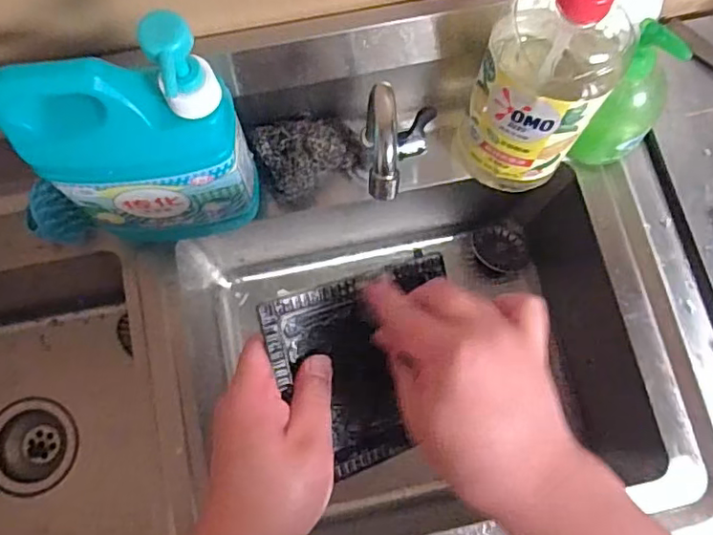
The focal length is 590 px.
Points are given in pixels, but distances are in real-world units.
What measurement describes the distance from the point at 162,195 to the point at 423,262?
0.215 m

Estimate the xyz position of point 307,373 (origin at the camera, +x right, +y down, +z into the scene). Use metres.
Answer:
(-0.029, 0.063, 0.355)

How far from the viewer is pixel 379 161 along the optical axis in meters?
0.413

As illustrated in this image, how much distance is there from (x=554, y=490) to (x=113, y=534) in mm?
625

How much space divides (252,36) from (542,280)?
19.23 inches

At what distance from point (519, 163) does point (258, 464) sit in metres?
0.366

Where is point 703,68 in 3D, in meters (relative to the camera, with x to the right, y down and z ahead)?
(0.368, -0.211, 0.628)

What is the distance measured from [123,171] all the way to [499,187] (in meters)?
0.362

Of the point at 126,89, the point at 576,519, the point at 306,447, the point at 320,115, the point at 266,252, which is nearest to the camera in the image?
the point at 576,519

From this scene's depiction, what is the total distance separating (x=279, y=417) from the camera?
0.326m

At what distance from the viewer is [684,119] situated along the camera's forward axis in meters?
0.618

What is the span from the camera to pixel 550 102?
45.2 centimetres

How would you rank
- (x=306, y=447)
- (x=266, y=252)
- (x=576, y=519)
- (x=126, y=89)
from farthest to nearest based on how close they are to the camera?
(x=266, y=252) > (x=126, y=89) > (x=306, y=447) > (x=576, y=519)

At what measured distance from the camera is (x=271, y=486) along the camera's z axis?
1.041ft

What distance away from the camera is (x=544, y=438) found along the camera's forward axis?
29.7cm

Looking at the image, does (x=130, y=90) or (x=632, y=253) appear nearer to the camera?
(x=130, y=90)

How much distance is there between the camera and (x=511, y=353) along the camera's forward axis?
314 mm

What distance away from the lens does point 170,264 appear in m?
0.569

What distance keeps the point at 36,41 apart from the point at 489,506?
45.0 cm

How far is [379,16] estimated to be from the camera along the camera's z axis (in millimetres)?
494

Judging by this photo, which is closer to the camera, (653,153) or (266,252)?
(653,153)

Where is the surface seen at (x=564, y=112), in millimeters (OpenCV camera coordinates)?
(161, -120, 459)

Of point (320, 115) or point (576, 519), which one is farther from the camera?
point (320, 115)
